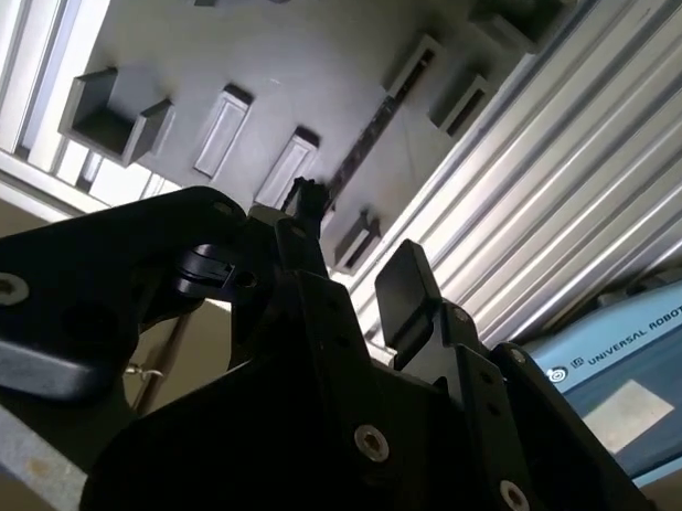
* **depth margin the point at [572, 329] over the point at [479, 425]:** 244mm
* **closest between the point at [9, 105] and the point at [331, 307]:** the point at [331, 307]
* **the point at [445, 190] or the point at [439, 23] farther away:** the point at [445, 190]
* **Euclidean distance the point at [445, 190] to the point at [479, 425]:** 237mm
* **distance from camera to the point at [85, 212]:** 302mm
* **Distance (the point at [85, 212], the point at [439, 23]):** 261mm
